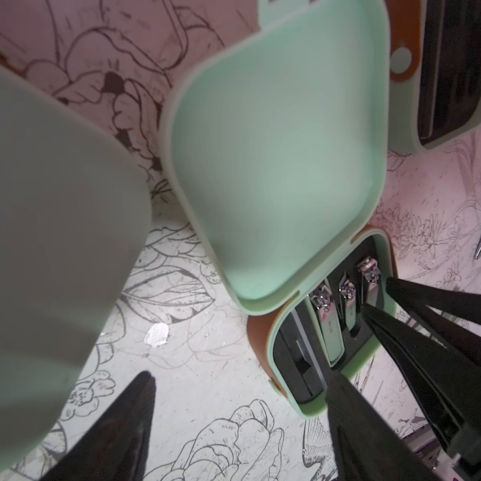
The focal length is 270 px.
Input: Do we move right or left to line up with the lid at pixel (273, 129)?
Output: Right.
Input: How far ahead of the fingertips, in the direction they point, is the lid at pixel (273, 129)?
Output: 61 millimetres.
